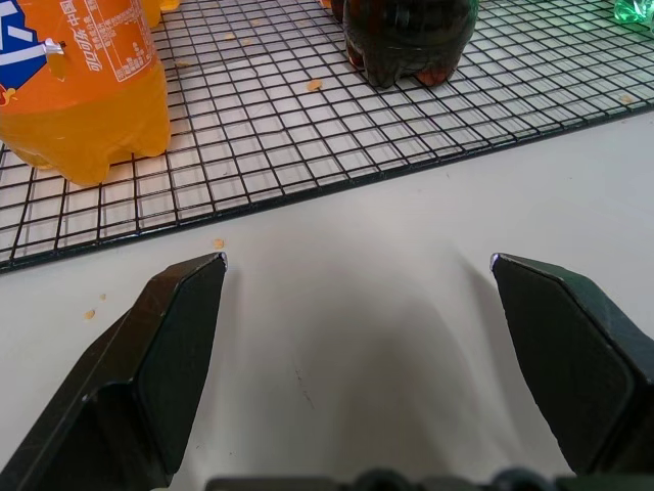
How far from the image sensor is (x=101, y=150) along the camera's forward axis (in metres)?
0.14

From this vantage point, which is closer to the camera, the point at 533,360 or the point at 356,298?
the point at 533,360

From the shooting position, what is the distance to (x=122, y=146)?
5.85 inches

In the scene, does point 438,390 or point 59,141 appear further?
point 59,141

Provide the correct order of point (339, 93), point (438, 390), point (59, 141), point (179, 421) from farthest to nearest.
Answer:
point (339, 93) → point (59, 141) → point (438, 390) → point (179, 421)

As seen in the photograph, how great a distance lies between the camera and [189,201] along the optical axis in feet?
0.49

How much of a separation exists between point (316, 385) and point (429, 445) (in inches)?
1.23

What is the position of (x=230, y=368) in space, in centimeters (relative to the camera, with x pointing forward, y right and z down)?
(10.8, -2.6, 3.3)

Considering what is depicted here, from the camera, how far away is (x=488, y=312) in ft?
0.39

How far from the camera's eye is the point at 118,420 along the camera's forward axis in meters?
0.06

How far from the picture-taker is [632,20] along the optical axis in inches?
9.46

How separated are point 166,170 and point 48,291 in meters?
0.06

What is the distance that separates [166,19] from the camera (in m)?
0.26

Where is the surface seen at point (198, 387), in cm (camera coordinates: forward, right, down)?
(8.5, -2.7, 3.0)

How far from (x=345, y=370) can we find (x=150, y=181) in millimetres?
107

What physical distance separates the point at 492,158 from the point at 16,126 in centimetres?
17.5

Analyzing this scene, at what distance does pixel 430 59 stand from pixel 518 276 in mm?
127

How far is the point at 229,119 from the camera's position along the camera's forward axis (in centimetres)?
18.5

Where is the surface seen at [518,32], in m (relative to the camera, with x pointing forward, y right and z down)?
(0.243, 0.117, -0.131)

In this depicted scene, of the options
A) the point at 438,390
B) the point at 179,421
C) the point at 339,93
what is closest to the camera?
the point at 179,421

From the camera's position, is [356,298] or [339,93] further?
[339,93]

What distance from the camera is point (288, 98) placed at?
0.640ft
